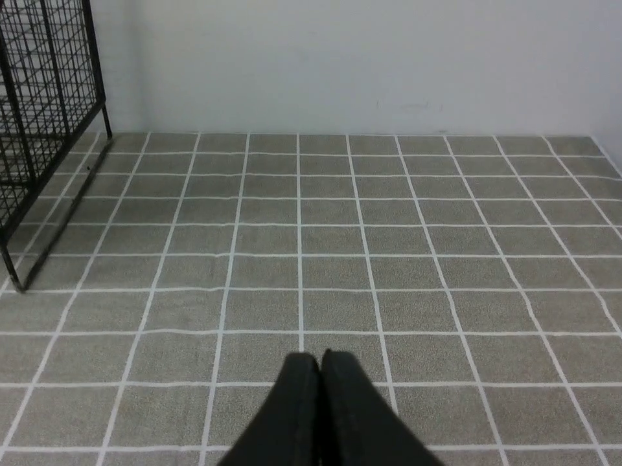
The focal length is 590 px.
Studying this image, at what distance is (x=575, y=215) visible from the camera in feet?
1.565

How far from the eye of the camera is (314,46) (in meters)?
0.549

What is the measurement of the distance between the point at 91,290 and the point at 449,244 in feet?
0.845

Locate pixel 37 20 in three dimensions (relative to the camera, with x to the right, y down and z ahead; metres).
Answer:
(-0.218, -0.170, 0.472)

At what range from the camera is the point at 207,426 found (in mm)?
304

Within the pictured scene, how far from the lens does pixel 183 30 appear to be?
0.538m

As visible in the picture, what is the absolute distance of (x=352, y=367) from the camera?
0.105 meters

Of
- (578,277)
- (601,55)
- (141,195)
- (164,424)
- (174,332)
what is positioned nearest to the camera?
(164,424)

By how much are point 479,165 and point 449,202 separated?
0.076 m

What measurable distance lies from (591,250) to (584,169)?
0.431ft

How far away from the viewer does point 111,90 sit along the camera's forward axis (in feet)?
1.866

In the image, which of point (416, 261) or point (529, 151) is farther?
point (529, 151)

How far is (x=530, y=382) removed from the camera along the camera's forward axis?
1.090 feet

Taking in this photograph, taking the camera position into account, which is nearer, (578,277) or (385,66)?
(578,277)

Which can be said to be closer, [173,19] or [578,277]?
[578,277]

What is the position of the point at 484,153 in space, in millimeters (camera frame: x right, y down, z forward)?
(165, -76, 565)

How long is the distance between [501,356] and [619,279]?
0.124 metres

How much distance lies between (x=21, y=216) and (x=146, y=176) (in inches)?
5.57

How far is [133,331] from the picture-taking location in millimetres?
360

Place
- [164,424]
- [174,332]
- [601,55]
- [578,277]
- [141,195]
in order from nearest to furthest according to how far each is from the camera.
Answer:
[164,424] → [174,332] → [578,277] → [141,195] → [601,55]

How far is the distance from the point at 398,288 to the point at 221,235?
14.0cm

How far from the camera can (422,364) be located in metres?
0.342

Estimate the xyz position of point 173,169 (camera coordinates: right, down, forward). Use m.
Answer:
(-0.123, -0.057, 0.528)
